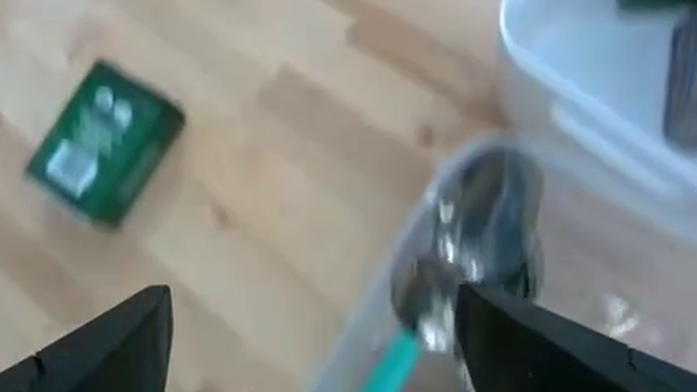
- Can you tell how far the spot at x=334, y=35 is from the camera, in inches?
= 12.3
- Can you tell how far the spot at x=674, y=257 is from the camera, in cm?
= 26.7
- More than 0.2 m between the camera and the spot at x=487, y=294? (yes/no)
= no
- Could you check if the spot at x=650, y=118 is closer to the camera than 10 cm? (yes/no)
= no
